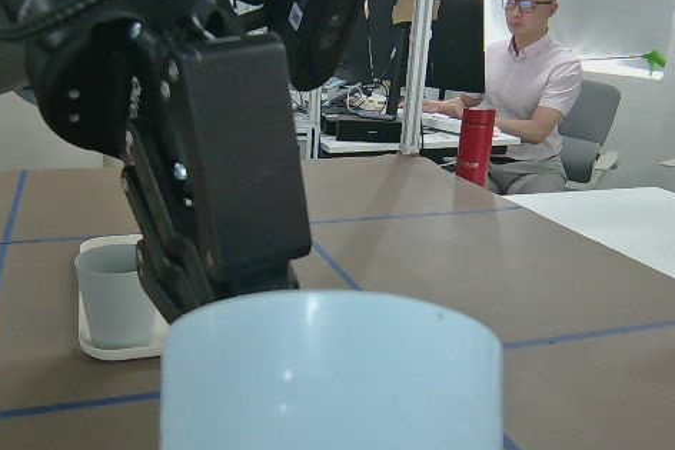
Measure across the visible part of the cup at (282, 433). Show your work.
Actual span ≈ 7.7 cm
Edges: (162, 433), (501, 433)
Span in pixels = 501 − 162 = 339 px
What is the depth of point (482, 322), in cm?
69.3
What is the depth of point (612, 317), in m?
0.710
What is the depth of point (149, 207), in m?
0.235
